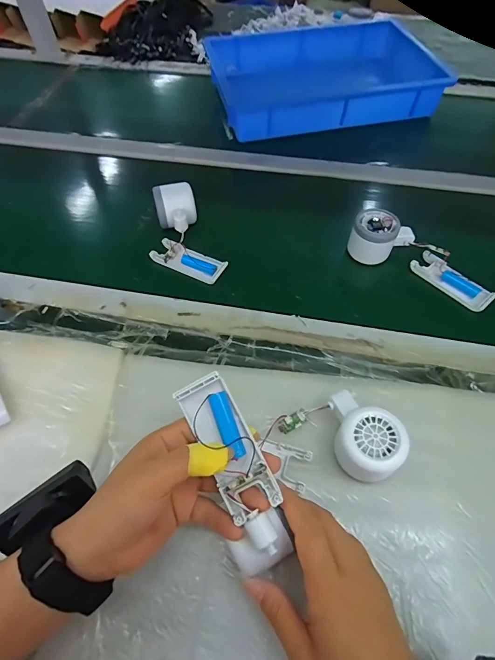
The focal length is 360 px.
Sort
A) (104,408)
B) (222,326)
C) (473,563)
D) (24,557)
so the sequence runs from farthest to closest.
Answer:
(222,326)
(104,408)
(473,563)
(24,557)

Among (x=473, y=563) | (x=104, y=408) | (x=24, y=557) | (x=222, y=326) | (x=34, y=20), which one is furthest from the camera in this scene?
(x=34, y=20)

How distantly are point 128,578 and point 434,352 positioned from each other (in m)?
0.385

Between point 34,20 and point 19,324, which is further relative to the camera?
point 34,20

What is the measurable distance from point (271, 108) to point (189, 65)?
37.6 centimetres

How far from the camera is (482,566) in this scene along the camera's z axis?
30.0cm

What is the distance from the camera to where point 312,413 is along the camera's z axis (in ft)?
1.185

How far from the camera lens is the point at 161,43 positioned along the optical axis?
890mm

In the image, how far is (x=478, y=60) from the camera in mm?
858

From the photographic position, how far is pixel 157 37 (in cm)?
89.8

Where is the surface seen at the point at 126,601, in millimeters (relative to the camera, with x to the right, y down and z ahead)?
(-100, 225, 299)

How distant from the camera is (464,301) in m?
0.466

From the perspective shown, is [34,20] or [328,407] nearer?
[328,407]

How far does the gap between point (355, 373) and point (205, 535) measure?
0.728 feet

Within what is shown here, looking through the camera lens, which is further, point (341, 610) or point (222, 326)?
point (222, 326)

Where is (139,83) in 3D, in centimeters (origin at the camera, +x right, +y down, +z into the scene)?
(-27.0, -61.6, 90.4)

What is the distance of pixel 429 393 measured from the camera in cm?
37.9

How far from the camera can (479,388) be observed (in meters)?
0.384

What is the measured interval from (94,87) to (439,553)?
1124 mm

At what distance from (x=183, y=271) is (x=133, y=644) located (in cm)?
38.5

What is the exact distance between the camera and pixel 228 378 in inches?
15.78

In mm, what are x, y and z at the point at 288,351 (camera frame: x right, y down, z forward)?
(47, 24, 415)

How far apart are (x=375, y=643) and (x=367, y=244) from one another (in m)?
0.417
